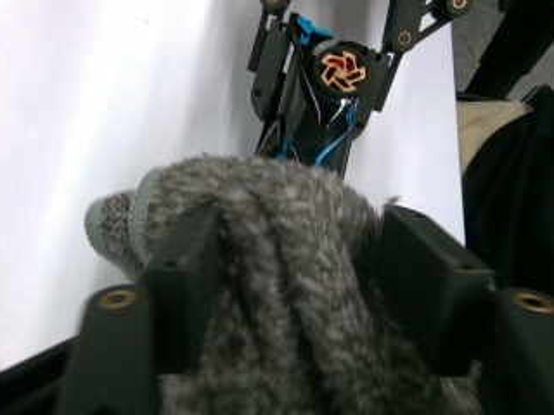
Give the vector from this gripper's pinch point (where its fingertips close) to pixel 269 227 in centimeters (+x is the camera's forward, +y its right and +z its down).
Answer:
(-2.6, -0.9, -0.2)

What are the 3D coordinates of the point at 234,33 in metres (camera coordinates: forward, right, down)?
(0.215, -0.025, -0.100)

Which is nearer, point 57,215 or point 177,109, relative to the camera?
point 57,215

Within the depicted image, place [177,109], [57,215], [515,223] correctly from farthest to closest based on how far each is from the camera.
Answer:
[515,223], [177,109], [57,215]

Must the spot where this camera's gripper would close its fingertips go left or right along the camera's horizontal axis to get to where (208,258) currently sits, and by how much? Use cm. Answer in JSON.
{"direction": "left", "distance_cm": 2.1}

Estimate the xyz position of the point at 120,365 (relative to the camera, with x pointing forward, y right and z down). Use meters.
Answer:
(0.050, -0.021, 0.022)

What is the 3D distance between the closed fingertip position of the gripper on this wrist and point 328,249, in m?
0.029

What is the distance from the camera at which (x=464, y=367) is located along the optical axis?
0.074 metres

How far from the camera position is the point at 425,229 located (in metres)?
0.084

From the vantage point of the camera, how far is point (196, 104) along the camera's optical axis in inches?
7.86

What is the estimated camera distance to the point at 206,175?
0.090 m

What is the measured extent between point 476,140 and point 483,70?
0.631ft

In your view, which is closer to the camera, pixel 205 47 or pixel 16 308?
pixel 16 308

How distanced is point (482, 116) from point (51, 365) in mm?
370

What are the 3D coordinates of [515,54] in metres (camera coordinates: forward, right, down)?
(0.428, 0.268, -0.173)

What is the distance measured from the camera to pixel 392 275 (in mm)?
90

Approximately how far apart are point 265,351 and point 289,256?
2.1cm

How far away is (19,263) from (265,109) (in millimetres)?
133

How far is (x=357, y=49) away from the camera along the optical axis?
0.462 ft

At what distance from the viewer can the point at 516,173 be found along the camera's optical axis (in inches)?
11.53

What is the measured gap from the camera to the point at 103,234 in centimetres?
9.3

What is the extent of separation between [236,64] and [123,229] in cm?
14.6

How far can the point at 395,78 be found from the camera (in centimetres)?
21.7

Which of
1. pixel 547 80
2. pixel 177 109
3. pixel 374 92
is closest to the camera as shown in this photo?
pixel 374 92

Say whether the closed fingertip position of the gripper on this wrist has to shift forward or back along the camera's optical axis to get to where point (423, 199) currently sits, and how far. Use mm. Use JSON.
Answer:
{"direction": "forward", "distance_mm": 85}
